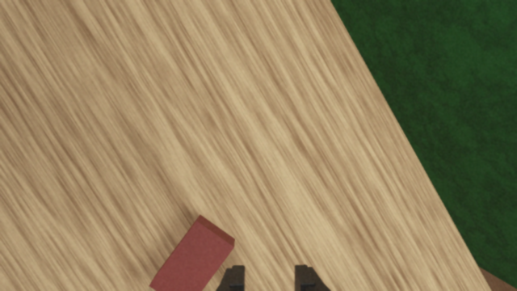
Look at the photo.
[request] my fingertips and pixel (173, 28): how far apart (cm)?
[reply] about 20.8 cm
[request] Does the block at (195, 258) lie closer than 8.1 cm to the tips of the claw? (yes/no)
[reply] no
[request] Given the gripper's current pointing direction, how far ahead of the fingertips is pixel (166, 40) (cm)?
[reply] about 10.3 cm
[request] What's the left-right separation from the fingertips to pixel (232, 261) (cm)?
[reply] left 2.6 cm
